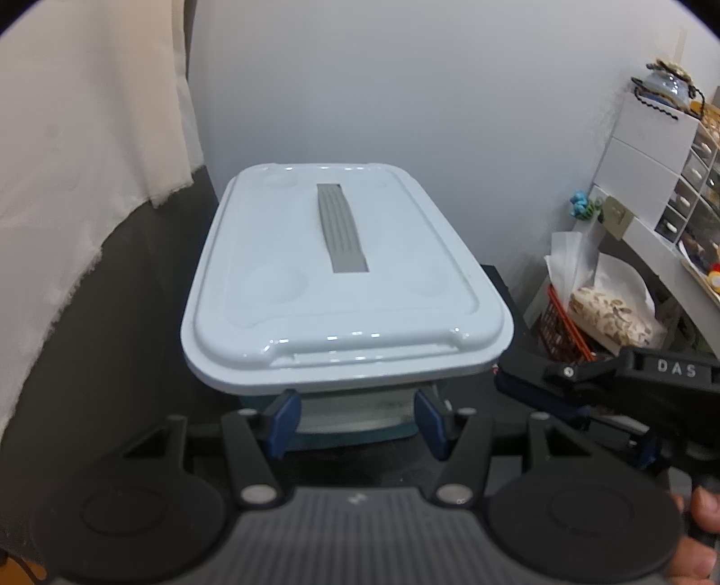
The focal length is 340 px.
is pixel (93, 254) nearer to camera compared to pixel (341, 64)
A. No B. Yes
B.
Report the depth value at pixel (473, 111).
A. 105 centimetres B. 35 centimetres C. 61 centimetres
B.
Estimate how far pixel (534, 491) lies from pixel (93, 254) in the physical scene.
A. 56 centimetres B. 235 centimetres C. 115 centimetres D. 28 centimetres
D.
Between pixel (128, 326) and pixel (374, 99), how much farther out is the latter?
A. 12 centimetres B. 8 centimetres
A.
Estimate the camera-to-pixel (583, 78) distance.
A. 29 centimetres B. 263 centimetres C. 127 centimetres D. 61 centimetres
A.
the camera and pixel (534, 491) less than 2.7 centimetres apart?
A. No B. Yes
A.
